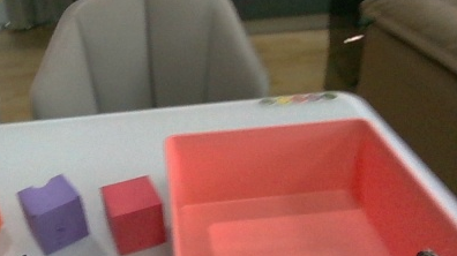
Prompt: How wide is the purple cube seen at (53,208) from the gripper's point of view?
A: 0.062 m
B: 0.032 m
C: 0.016 m
D: 0.121 m
Response: A

Prompt: distance the purple cube seen at (53,208) and the pink bin seen at (302,221)
A: 0.523 m
B: 0.287 m
Response: B

Prompt: Camera-to-pink cube seen at (133,205) range?
A: 0.252 m
B: 0.502 m
Response: B

Prompt: I need the width of the pink cube seen at (133,205).
A: 0.028 m
B: 0.060 m
C: 0.013 m
D: 0.006 m
Response: B

